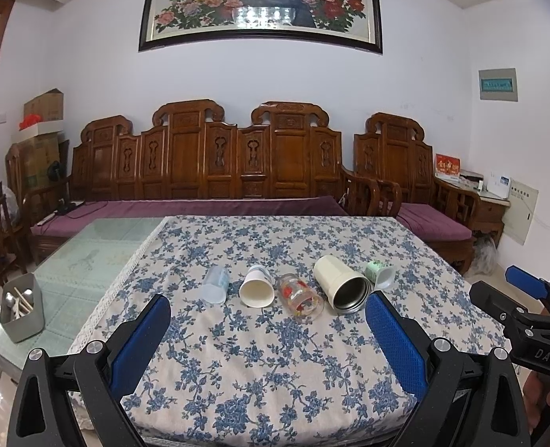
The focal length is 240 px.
The camera sees the point at (x=336, y=291) at a depth of 44 centimetres.
The distance between the lens and the point at (x=182, y=139) is 150 centimetres.
The point at (x=429, y=206) sits 156 centimetres from the camera.
The vector from the point at (x=474, y=249) to the point at (x=182, y=139) has a length of 208 centimetres.
The distance between the lens and the point at (x=311, y=211) is 137 centimetres.
Measured from the camera, the closer of the point at (x=336, y=405) and the point at (x=474, y=249) is the point at (x=336, y=405).
